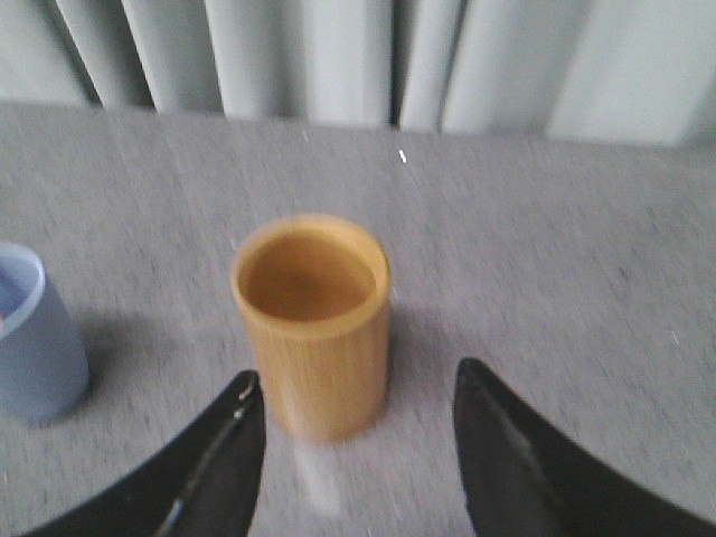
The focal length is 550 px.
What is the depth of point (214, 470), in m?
0.08
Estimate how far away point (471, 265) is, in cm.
45.2
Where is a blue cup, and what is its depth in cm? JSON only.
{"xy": [43, 360], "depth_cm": 31.7}
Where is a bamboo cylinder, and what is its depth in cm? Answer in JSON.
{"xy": [311, 273], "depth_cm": 32.7}
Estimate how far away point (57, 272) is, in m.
0.46
